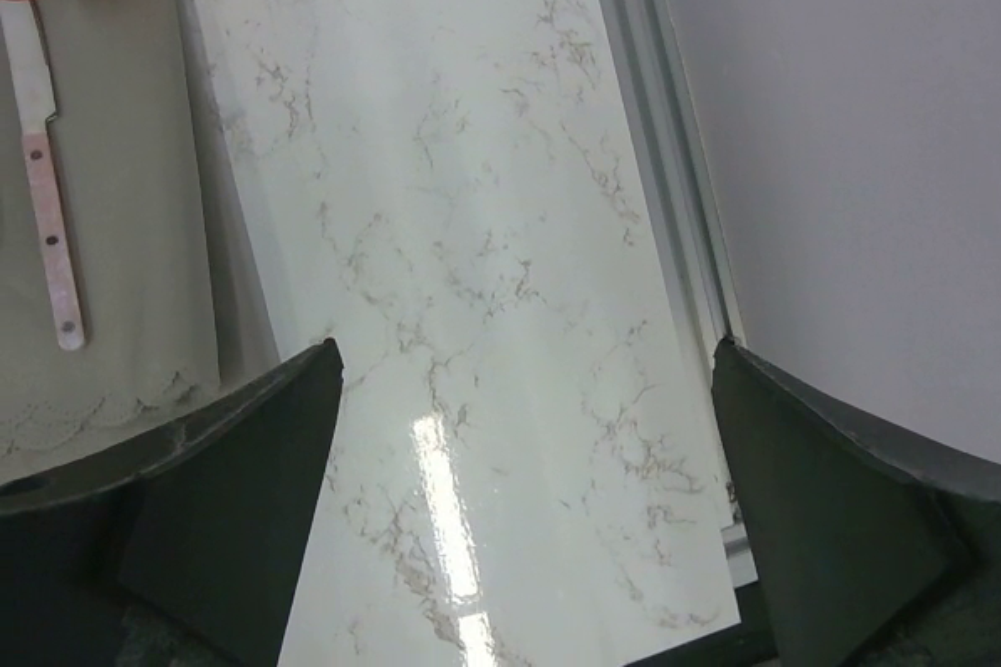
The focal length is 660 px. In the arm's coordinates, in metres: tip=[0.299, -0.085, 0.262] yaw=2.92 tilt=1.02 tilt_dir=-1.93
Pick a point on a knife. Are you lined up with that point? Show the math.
Knife: at (31, 79)
Going straight down, the gripper lands at: (439, 360)
Gap right in the image ≈ -0.221 m
Gap up in the image ≈ 0.149 m
Image right, in the arm's axes = (cos(yaw), sin(yaw)) = (cos(2.92), sin(2.92)) = (-0.976, 0.220)
Image up, in the arm's axes = (-sin(yaw), cos(yaw)) = (-0.220, -0.976)
Move = gap right × image right + gap up × image up = -0.221 × (-0.976, 0.220) + 0.149 × (-0.220, -0.976) = (0.183, -0.194) m
Target = tip + move = (0.299, -0.085) + (0.183, -0.194) = (0.482, -0.279) m
Distance to move = √(0.183² + (-0.194)²) = 0.267 m
Lined up (within 0.02 m)? 0.267 ≥ 0.02, so no
